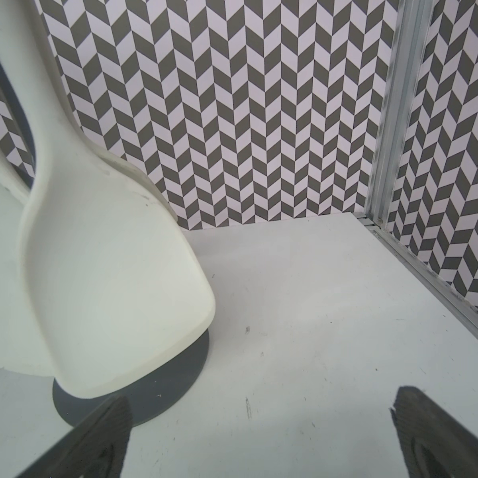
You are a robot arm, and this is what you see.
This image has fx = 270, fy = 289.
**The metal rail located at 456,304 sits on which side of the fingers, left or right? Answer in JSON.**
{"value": "right"}

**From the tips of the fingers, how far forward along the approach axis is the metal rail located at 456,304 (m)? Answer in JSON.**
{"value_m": 0.203}

